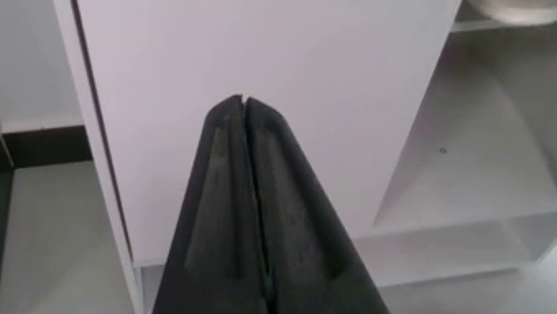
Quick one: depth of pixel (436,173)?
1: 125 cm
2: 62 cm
2
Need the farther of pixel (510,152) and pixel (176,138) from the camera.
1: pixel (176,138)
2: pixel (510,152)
2
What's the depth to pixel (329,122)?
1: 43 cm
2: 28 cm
1
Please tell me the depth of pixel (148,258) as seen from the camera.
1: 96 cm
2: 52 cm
2
